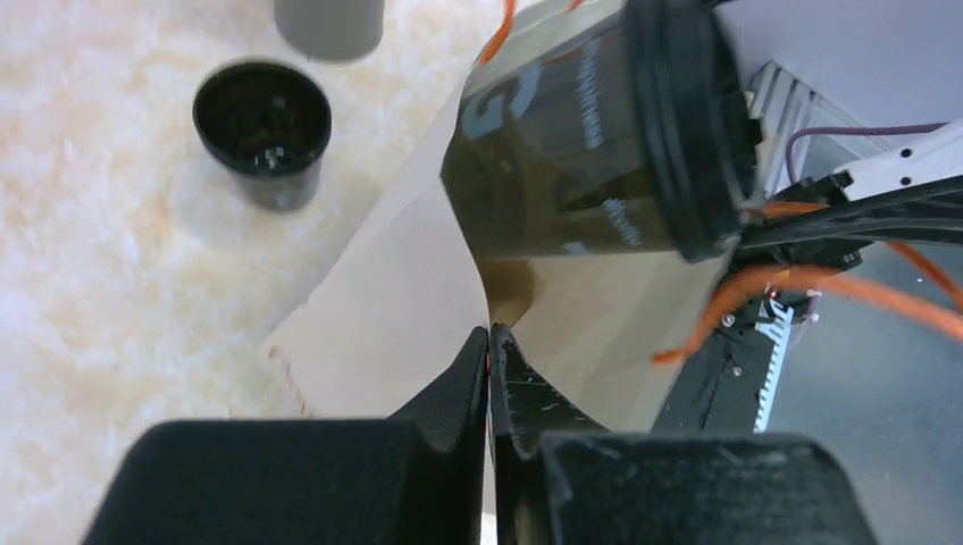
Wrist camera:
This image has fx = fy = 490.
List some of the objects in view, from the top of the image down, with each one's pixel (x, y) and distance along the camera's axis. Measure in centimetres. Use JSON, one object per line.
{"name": "black cup", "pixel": [269, 124], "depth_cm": 40.2}
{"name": "black cup", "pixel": [635, 132], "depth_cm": 12.5}

